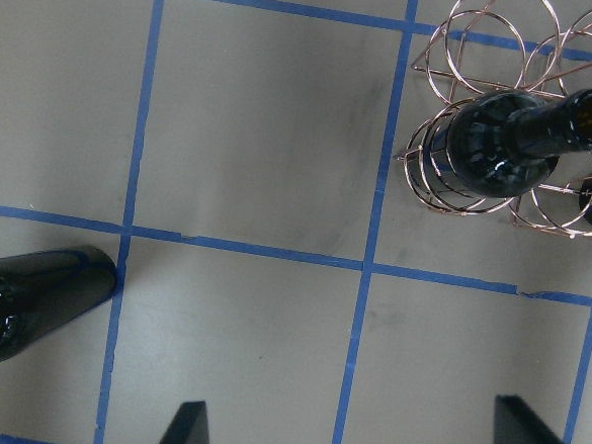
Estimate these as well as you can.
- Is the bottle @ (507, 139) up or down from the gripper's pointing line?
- up
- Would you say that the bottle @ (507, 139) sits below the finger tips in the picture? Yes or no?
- no
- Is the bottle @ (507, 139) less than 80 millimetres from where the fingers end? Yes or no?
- no
